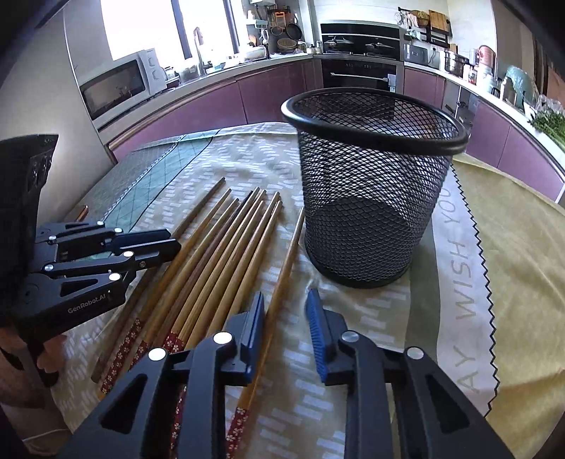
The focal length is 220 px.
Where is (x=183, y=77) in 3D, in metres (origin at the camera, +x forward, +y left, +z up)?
(0.976, 0.654, 1.080)

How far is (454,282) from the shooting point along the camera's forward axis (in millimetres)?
115

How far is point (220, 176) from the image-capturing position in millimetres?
229

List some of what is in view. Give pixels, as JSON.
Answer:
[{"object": "microwave", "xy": [120, 84]}]

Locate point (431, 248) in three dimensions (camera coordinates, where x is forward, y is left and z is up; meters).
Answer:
(0.135, -0.110, -0.003)

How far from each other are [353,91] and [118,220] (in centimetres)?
28.3

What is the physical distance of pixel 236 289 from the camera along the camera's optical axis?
0.135 m

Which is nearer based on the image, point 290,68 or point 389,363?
point 389,363

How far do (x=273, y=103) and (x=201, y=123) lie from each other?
2.302ft

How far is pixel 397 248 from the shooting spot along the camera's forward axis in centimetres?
10.0

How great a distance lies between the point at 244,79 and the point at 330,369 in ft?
4.076

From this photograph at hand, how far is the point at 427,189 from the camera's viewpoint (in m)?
0.073

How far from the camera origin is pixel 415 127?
9.5 cm

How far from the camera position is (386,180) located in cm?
7.1

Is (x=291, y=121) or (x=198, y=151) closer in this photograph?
(x=291, y=121)

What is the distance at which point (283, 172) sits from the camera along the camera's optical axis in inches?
8.46

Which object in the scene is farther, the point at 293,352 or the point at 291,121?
the point at 293,352

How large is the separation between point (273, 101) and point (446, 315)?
59.55 inches
